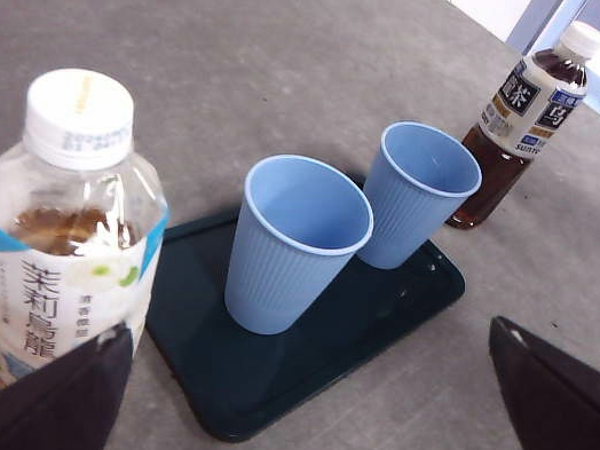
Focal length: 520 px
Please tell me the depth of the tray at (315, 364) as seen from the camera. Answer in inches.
Its depth is about 14.4 inches.
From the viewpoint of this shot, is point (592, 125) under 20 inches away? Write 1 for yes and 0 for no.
0
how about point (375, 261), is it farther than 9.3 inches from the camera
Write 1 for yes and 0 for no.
1
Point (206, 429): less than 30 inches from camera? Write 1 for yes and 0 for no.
1
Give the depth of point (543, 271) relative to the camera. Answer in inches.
I'd say 20.5 inches.
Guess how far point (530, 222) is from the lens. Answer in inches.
Around 22.5 inches.
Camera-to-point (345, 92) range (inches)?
Its depth is about 24.9 inches.
